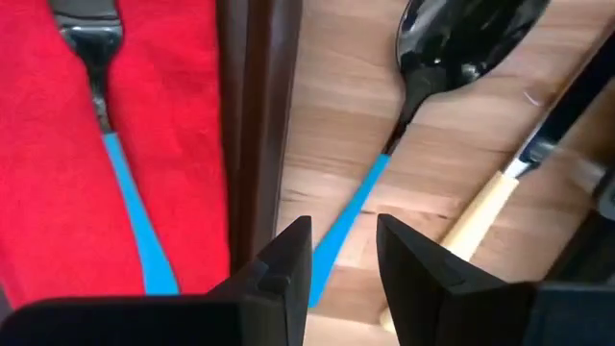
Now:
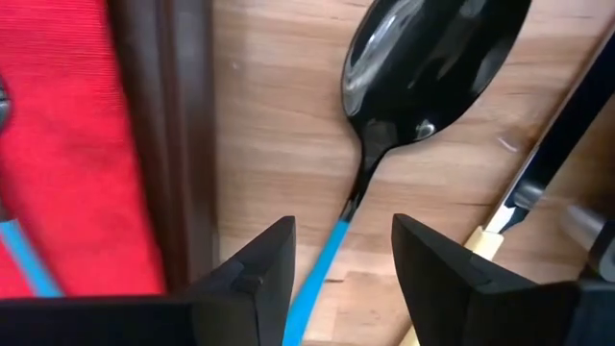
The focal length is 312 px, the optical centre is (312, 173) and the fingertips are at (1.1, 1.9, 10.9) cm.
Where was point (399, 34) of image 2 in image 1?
out of view
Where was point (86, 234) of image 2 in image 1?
[171, 150]
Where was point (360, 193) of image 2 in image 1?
[399, 134]
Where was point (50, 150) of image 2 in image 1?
[151, 75]
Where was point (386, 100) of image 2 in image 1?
[432, 51]
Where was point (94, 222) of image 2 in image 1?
[180, 140]
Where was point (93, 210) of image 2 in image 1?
[181, 129]
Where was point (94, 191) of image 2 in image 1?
[183, 113]
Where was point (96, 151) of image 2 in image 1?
[189, 77]
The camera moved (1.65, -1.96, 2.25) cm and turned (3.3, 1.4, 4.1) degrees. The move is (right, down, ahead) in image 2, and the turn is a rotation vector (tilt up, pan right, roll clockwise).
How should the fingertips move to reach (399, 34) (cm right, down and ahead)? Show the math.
Same point in image 1: out of view, so can't triangulate
Depth ≈ 9.0 cm
Right of the camera = (x − centre x) × depth / focal length = (399 − 312) × 9.0 / 312 = 2.5 cm
Down from the camera = (y − centre y) × depth / focal length = (34 − 173) × 9.0 / 312 = -4.0 cm
Offset = (right, down, depth) − fingertips = (2.5, -4.0, 9.0) − (1.1, 1.9, 10.9) = (1.4, -5.9, -1.9) cm
Would closing now pinch that exact spot? no
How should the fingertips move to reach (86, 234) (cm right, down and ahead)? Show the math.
Same point in image 1: (171, 150)
Lens distortion: small
Corrected for the turn = (171, 150) rotated by (-3.3, -1.4, -4.1) degrees = (161, 178)
Disparity in x = 161 − 86 = 75 px
Pixels from centre = 161 − 312 = -151 px
Depth = (focal length × move right − pixels from centre × move ahead) / disparity = (312 × 1.65 − (-151) × 2.25) / 75 = (514.8 − (-339.75)) / 75 = 854.55 / 75 = 11.4 cm
Right of the camera = (x − centre x) × depth / focal length = (86 − 312) × 11.4 / 312 = -8.3 cm
Down from the camera = (y − centre y) × depth / focal length = (234 − 173) × 11.4 / 312 = 2.2 cm
Offset = (right, down, depth) − fingertips = (-8.3, 2.2, 11.4) − (1.1, 1.9, 10.9) = (-9.4, 0.3, 0.5) cm
Would closing now pinch that exact spot? no
